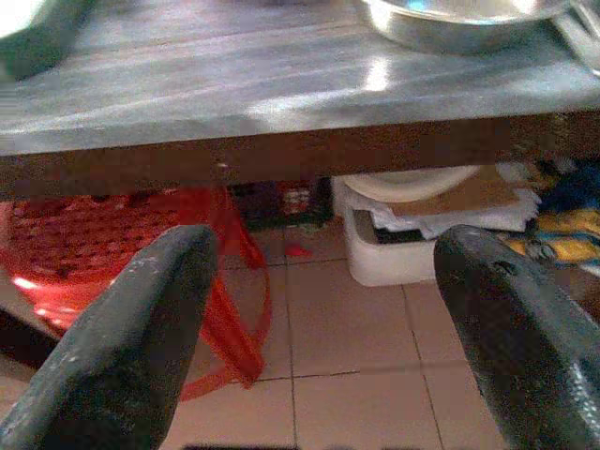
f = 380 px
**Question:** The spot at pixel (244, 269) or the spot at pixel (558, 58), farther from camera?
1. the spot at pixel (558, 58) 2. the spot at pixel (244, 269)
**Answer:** 2

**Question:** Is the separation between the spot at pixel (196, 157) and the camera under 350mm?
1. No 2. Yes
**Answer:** 2

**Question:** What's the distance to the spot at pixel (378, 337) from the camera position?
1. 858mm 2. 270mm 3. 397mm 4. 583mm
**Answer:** 1

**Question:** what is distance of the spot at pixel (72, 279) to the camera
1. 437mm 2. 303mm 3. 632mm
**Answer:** 1

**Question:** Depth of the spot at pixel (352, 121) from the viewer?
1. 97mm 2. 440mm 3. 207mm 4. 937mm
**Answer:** 3

